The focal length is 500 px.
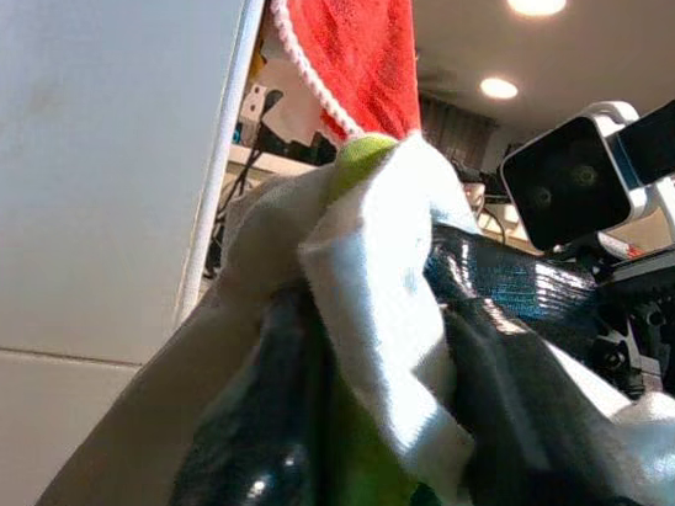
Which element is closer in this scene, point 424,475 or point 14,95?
point 424,475

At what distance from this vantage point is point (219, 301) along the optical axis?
0.105m

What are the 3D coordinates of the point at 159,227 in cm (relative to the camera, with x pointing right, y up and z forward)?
(-11.2, 1.6, 31.7)

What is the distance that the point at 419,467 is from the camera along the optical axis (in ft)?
0.208

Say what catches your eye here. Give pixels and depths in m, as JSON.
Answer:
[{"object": "cloth", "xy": [376, 292], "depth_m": 0.064}]

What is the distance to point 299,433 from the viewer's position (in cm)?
6.0

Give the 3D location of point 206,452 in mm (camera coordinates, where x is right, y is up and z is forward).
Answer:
(-16, -24, 60)

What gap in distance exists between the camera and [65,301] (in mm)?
309

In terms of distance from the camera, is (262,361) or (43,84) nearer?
(262,361)

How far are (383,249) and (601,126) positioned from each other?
0.409ft

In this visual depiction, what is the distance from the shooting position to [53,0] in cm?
26.8

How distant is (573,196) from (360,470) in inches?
5.09

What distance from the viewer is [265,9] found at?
0.361 meters

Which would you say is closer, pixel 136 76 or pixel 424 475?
pixel 424 475

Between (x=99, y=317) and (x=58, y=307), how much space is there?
0.078ft

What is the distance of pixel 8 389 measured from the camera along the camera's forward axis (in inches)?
12.29

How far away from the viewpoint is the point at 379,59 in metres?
0.391
